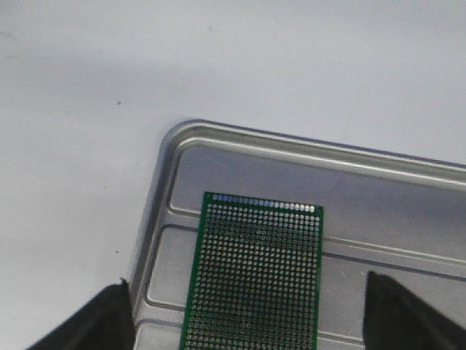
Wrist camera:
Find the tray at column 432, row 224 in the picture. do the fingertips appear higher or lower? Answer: lower
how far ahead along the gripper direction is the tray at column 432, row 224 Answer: approximately 94 millimeters
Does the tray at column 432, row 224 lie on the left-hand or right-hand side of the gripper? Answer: right
